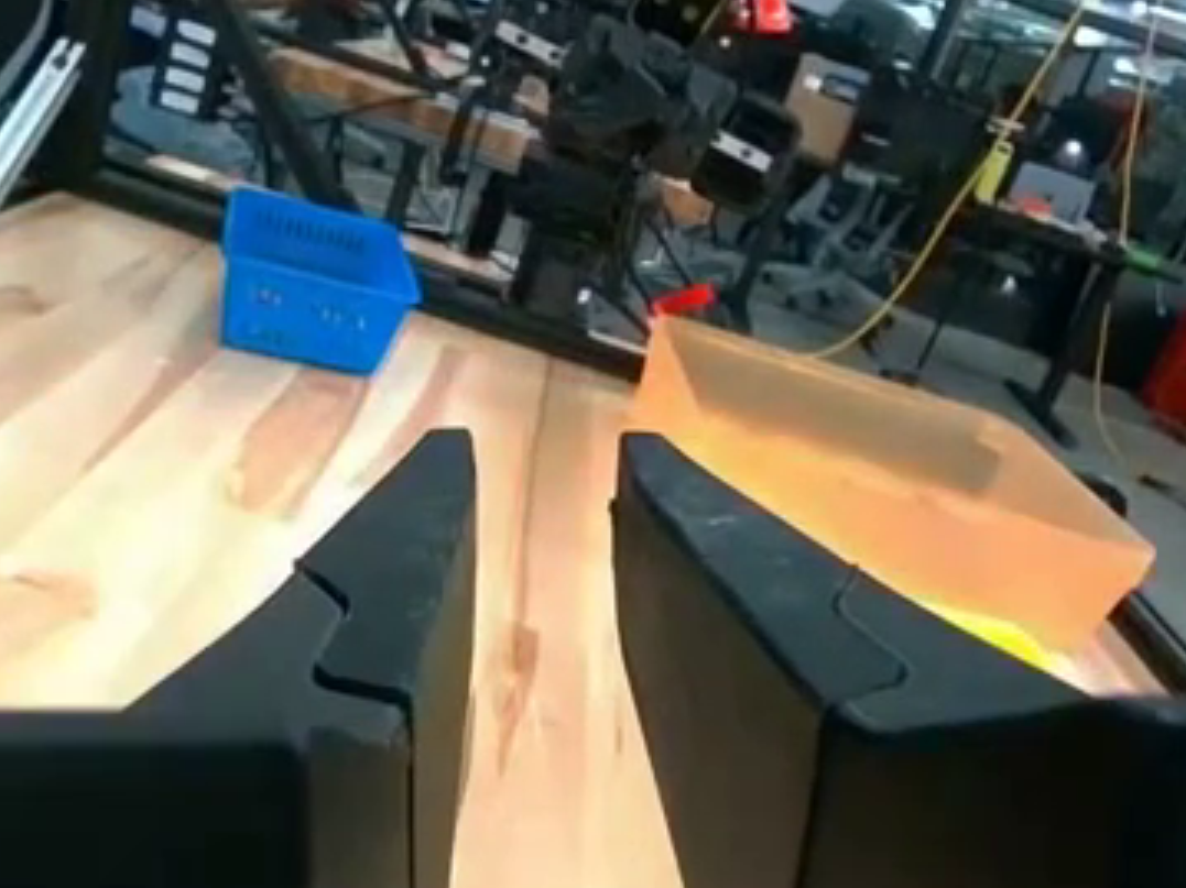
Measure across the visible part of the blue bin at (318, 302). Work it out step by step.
True size ≈ 10.5 cm
Edges: (228, 265), (415, 306)
Size in pixels = √((415 − 228)² + (306 − 265)²) = 191 px
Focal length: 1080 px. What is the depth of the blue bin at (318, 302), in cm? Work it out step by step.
Distance from the camera = focal length × true size / size in pixels = 1080 × 10.5 / 191 = 59.4 cm
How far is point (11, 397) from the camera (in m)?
0.478
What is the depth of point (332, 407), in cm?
56.8
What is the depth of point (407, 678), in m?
0.061
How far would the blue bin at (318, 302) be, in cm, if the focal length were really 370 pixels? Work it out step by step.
Distance from the camera = focal length × true size / size in pixels = 370 × 10.5 / 191 = 20.3 cm
